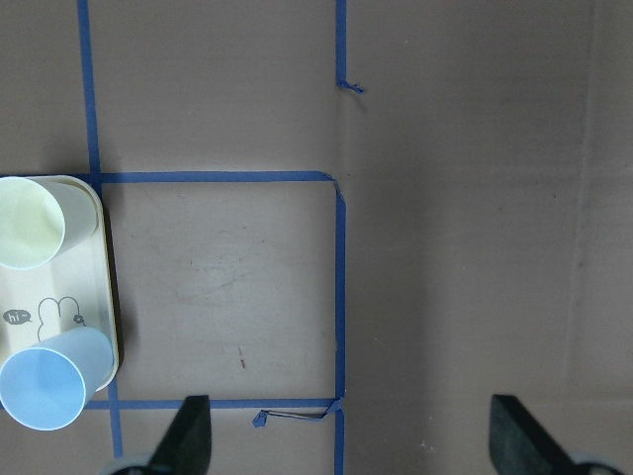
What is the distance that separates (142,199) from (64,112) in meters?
0.110

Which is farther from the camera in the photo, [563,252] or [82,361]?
[563,252]

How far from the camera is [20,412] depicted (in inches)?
16.06

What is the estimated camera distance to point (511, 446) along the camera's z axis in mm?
129

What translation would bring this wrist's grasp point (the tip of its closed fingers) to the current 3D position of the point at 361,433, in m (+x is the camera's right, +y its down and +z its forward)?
(0.033, 0.153, 0.335)

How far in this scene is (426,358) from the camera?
48.2 cm

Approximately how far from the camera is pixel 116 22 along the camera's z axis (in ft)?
1.404

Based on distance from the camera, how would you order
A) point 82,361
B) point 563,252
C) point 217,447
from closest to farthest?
point 82,361 < point 563,252 < point 217,447

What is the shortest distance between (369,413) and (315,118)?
0.312 metres

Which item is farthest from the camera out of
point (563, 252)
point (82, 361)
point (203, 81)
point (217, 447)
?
point (217, 447)

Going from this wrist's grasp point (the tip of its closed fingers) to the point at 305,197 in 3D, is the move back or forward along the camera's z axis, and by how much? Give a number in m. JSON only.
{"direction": "forward", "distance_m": 0.295}

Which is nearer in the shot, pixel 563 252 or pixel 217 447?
pixel 563 252

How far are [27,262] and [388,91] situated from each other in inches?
14.35

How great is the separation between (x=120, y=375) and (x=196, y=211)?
0.642 feet

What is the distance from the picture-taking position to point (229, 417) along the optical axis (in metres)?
0.491

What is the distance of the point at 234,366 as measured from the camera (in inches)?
19.00

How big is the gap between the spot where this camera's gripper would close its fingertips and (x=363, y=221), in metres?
0.310

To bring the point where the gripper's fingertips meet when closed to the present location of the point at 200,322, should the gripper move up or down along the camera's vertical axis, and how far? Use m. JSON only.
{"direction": "down", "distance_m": 0.028}

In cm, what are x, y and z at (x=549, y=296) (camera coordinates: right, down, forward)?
(23.7, 5.9, 47.2)

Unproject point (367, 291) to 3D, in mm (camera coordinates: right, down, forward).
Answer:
(50, 53, 471)

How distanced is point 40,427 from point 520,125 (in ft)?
1.715

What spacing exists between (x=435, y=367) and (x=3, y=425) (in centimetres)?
47.0

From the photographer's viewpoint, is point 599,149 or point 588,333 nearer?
point 599,149

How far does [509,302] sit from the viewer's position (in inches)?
18.63

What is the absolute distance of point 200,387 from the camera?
48.6 centimetres

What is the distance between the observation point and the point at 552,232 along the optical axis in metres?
0.462

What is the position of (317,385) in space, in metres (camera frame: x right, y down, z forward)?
(-0.001, 0.155, 0.486)
